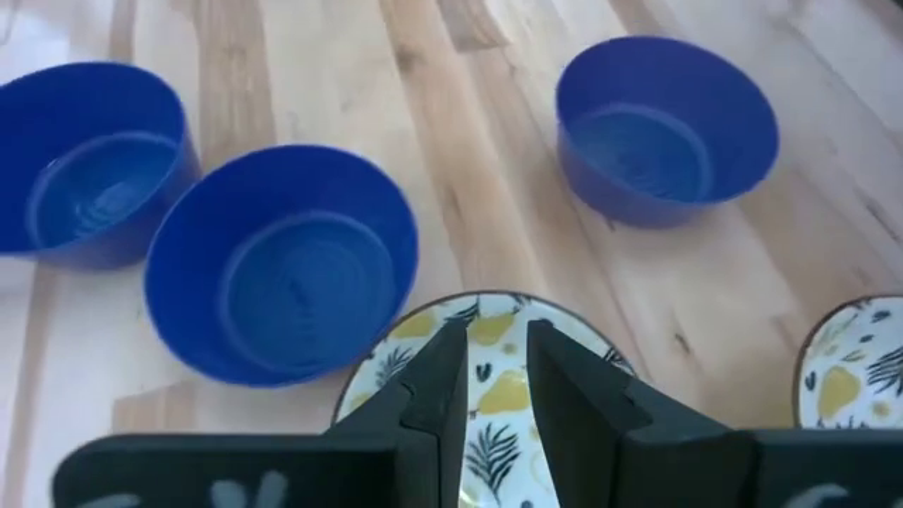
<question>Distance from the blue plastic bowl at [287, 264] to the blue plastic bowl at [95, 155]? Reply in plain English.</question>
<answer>My estimate is 0.143 m.</answer>
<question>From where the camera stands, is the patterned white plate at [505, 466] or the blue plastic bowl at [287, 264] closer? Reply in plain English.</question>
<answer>The patterned white plate.</answer>
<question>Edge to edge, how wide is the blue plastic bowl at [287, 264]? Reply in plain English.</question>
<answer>Somewhere near 0.116 m.</answer>
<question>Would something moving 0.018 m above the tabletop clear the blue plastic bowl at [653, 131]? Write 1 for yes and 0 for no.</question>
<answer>0</answer>
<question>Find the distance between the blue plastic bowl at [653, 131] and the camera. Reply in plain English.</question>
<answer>Around 0.288 m.</answer>
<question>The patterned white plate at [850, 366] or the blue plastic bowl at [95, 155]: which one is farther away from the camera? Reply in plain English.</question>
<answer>That's the blue plastic bowl.</answer>
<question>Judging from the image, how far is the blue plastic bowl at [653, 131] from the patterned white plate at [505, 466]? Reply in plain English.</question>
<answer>I'd say 0.218 m.</answer>
